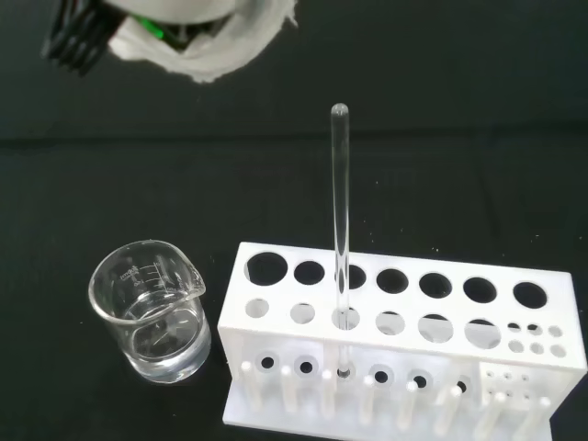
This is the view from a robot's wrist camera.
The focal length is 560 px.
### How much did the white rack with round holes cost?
I can't tell the rack's price from a photo.

### Work out how far the rod at (341, 220) is from the camera's viewpoint. Answer in a sentence.
The rod at (341, 220) lies at roughly 30.2 centimeters from the camera.

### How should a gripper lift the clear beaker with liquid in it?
Gently, keeping it upright

### Figure out whether the surface at (238, 343) or the surface at (37, 50) is nearer the camera. Answer in a sentence.
In the depth comparison of the surface at (37, 50) and the surface at (238, 343), the closer one is the surface at (238, 343).

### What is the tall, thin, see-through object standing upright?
It is a clear rod, probably made of glass.

